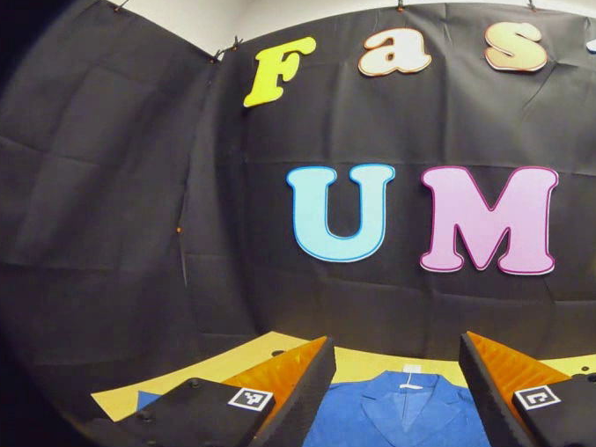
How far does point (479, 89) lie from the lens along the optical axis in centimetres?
56.9

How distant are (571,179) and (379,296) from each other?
656 millimetres

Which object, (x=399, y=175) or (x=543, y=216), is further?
(x=399, y=175)

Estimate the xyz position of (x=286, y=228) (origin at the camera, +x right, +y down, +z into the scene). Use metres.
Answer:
(-0.039, 0.018, 0.938)

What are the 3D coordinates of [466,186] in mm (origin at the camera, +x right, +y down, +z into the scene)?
(413, -106, 605)

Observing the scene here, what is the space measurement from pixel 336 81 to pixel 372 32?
0.262 m

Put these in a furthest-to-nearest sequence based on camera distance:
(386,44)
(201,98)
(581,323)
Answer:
(201,98) → (386,44) → (581,323)

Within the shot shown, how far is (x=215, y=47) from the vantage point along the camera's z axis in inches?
47.48

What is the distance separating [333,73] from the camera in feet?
2.747

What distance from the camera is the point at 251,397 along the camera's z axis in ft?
0.260

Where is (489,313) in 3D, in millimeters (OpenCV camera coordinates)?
(485, 285, 582)

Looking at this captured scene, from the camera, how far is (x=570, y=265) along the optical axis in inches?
17.57

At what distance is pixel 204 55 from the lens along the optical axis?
1.172 m

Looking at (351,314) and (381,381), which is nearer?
(381,381)

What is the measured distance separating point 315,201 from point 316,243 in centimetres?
14.7

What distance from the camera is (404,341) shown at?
73.1 centimetres

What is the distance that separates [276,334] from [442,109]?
3.352 ft

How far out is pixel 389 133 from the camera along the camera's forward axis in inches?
28.93

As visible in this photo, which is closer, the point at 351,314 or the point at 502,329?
the point at 502,329

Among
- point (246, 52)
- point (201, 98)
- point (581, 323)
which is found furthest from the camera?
point (201, 98)

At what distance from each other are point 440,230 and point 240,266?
0.747 m

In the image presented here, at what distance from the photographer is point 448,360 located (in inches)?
25.75

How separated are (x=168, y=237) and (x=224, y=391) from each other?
3.769ft
